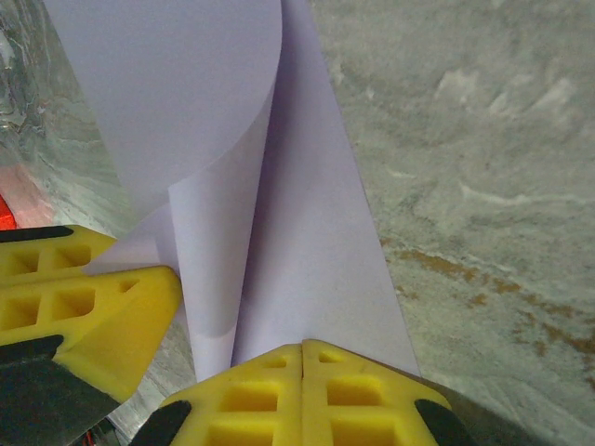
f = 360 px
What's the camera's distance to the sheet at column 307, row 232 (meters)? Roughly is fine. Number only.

0.08

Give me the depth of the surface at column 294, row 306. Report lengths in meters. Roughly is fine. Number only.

0.09

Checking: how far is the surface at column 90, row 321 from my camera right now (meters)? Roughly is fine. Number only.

0.10

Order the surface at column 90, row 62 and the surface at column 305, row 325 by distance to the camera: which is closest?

surface at column 305, row 325

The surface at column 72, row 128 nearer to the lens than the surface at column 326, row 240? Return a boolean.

False

